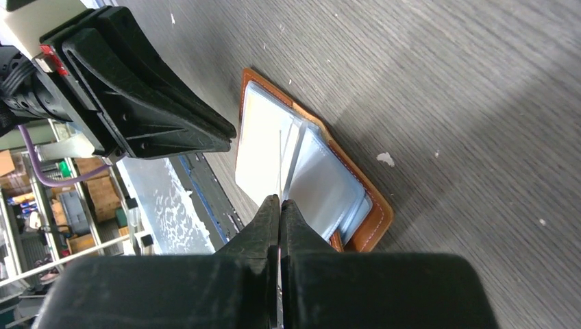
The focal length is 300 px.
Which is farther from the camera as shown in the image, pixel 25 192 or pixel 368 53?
pixel 25 192

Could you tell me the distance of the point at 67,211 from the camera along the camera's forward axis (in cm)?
340.5

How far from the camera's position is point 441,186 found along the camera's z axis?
0.135 meters

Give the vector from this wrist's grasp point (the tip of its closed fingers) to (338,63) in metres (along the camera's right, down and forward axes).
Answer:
(0.031, -0.075, 0.012)

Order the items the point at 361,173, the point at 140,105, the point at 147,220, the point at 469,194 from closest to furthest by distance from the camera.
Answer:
1. the point at 469,194
2. the point at 361,173
3. the point at 140,105
4. the point at 147,220

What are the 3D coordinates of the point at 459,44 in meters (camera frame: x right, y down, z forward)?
(0.067, -0.048, 0.114)

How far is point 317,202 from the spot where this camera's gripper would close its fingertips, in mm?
37

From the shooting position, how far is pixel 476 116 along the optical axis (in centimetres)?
11.6

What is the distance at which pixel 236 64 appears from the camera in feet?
0.786

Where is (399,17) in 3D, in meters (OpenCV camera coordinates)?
(0.049, -0.066, 0.129)

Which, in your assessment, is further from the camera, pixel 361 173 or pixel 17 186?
pixel 17 186

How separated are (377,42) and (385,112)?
0.108 feet

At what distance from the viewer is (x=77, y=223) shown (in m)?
3.405

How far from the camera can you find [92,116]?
0.716 feet

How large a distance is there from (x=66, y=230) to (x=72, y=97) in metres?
4.002

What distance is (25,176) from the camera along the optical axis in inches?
138.95

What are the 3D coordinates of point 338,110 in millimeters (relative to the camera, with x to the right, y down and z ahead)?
(29, -33, 170)

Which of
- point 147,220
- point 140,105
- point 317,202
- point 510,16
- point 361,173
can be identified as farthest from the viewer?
point 147,220

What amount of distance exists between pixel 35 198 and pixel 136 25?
4.305 m

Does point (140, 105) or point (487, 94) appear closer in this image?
point (487, 94)

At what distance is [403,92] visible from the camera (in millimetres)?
137

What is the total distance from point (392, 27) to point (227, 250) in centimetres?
11.9

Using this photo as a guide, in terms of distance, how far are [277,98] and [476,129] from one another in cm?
12.3

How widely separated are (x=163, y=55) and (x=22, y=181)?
171.84 inches

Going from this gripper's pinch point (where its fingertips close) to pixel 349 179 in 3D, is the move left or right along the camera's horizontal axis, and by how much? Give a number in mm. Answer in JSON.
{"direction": "right", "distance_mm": 36}

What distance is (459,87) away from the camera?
118 mm

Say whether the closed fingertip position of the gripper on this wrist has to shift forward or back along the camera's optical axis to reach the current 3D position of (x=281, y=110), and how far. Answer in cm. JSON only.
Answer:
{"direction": "forward", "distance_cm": 4.8}
